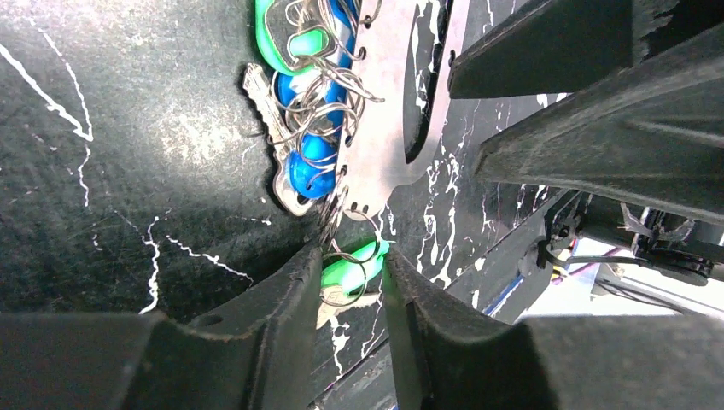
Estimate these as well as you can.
distance from camera to the silver key seen at (257,89)?
112 mm
Is the gripper more to the left than the silver key seen at (257,89) is?
No
